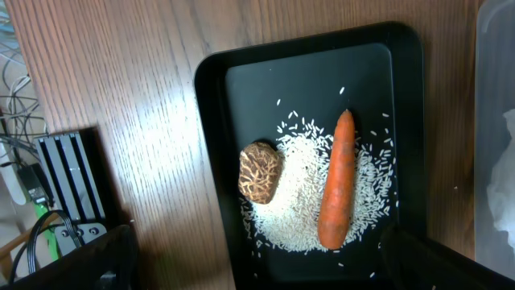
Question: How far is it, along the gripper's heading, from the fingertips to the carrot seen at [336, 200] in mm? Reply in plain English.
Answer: 129 mm more.

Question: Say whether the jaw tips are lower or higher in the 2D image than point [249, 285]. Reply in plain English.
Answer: In the 2D image, the jaw tips appear higher than point [249, 285].

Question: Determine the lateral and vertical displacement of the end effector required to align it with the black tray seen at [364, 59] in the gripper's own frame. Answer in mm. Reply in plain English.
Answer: Shift 96 mm to the right and 39 mm up.

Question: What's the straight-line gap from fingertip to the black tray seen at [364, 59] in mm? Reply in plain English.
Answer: About 205 mm straight-line.

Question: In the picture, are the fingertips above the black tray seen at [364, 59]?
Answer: No.

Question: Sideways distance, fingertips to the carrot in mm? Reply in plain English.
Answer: I'd say 74 mm to the right.

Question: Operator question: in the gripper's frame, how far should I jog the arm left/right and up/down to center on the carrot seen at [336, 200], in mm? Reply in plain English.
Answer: In the gripper's own frame, pointing the fingers straight at the carrot seen at [336, 200] calls for a shift of 74 mm to the right and 84 mm down.

